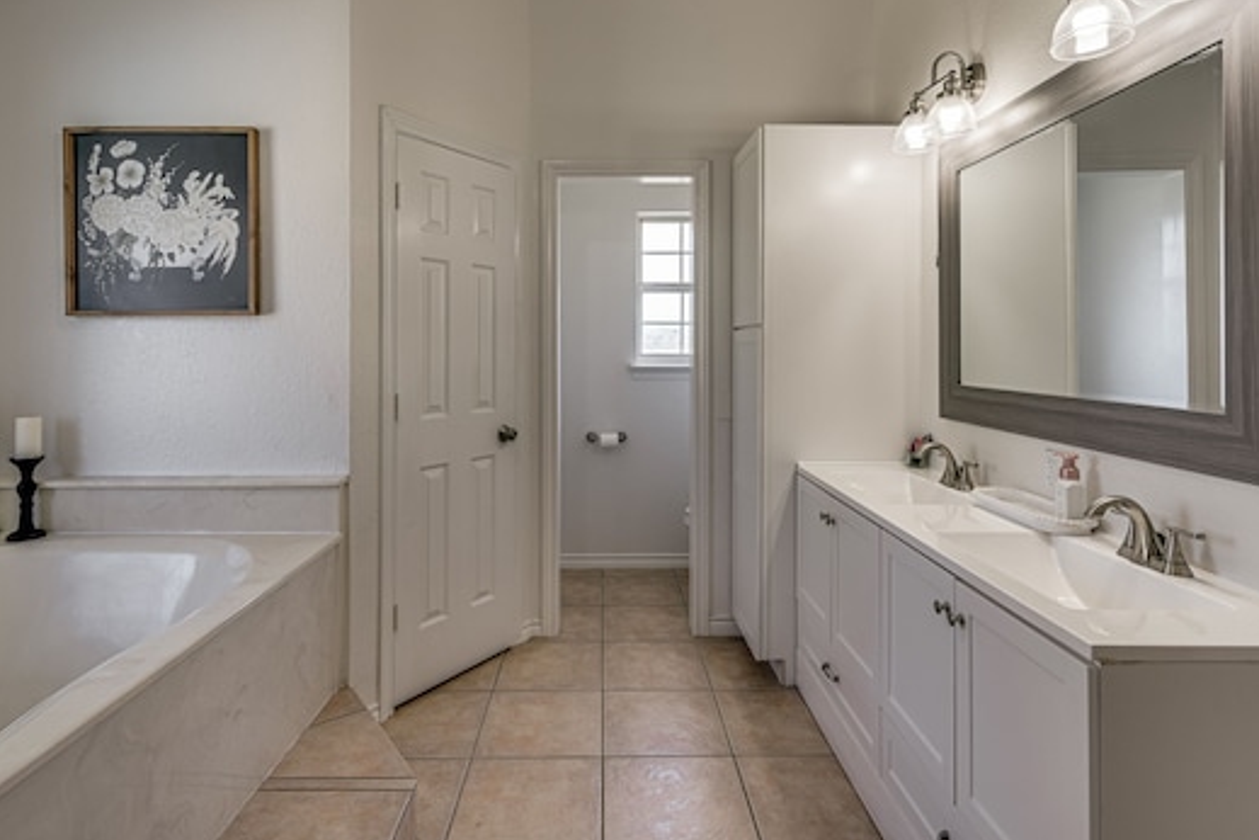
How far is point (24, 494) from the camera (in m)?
1.94
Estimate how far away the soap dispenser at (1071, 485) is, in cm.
148.1
